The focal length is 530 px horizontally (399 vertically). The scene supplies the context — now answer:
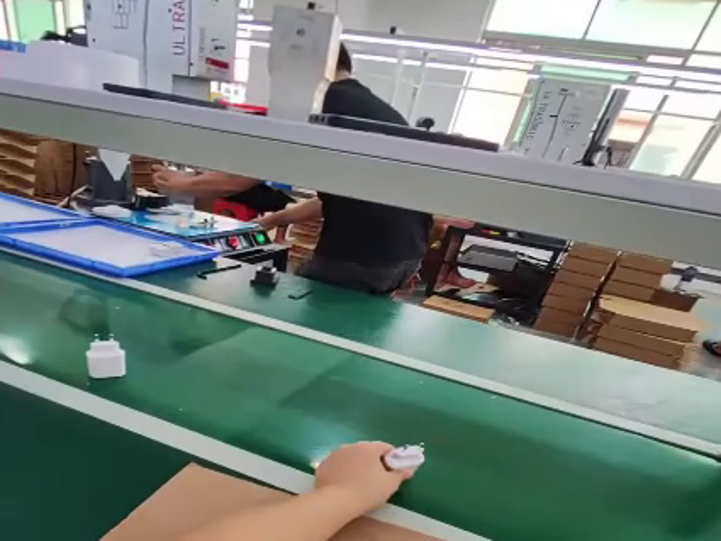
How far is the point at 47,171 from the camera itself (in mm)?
4800

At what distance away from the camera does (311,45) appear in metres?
0.649

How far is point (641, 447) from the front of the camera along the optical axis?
0.738 meters

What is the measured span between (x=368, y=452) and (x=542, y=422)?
369mm

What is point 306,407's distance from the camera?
0.728 m

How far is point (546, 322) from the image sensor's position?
129.20 inches

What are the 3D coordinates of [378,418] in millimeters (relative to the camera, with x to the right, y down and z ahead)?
(25, 281, 726)

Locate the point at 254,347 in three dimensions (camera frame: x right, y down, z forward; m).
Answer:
(-0.188, 0.181, 0.921)

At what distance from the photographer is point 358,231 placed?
4.602ft

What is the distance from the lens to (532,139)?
3.120 metres

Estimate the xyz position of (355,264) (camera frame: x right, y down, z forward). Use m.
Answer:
(-0.015, -0.012, 1.403)

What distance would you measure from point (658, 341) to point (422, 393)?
253.8 cm

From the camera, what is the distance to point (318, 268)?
142.8cm

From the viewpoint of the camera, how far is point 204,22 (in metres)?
1.486
